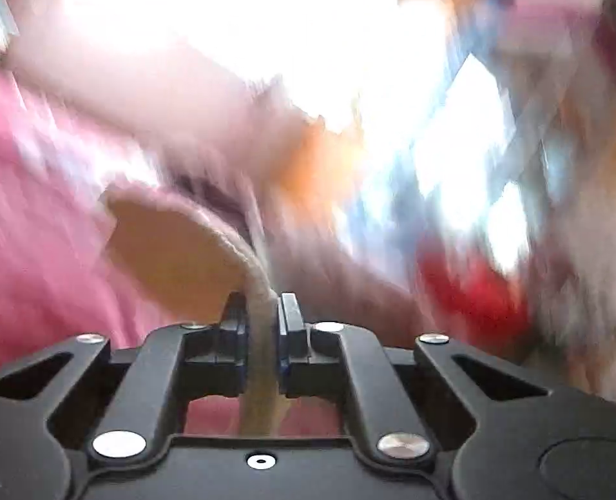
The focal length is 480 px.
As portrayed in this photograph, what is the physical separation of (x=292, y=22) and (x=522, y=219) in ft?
7.894

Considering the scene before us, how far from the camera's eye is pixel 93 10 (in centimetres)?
269.0

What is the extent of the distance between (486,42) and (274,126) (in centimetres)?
193.3

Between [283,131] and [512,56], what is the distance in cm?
203.4

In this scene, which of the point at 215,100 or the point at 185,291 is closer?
the point at 185,291

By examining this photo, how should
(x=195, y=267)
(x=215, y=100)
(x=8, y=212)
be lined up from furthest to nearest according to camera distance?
(x=215, y=100) → (x=8, y=212) → (x=195, y=267)

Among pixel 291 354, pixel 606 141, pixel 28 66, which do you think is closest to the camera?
pixel 291 354

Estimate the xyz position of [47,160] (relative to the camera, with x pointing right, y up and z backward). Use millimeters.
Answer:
(-384, 127, -628)

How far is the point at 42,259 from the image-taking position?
409 millimetres

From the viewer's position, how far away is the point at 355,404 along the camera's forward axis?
7.6 centimetres

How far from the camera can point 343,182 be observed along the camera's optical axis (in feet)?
8.626

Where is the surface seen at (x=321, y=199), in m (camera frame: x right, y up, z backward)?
(0.081, 0.294, -2.796)

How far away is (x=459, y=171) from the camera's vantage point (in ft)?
6.776

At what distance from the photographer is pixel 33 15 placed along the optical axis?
2519mm

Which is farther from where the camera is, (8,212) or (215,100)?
(215,100)

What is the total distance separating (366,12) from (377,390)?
3.965 m

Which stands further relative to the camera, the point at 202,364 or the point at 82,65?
the point at 82,65

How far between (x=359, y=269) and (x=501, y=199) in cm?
145.2

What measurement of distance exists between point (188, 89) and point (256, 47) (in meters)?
0.601

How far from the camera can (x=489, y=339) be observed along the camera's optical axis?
18.02 inches

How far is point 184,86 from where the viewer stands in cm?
319.6

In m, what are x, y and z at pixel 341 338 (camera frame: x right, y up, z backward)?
(0.007, -0.019, -0.100)

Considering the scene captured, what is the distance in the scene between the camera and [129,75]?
299.8 centimetres
